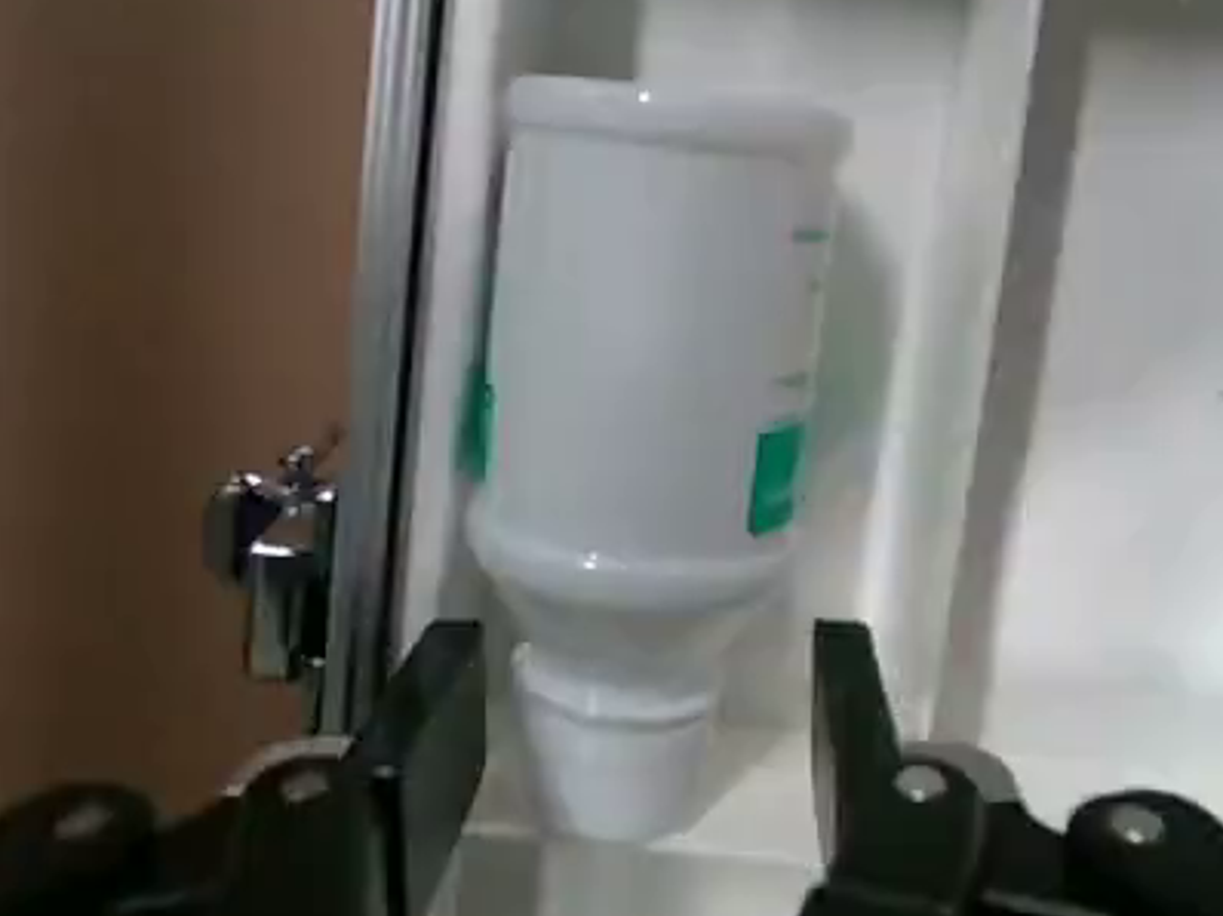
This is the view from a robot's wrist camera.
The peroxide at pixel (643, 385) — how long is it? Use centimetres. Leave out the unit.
9.8
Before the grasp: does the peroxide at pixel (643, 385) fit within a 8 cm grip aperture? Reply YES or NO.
YES
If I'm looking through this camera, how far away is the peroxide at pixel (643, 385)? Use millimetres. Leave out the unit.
143
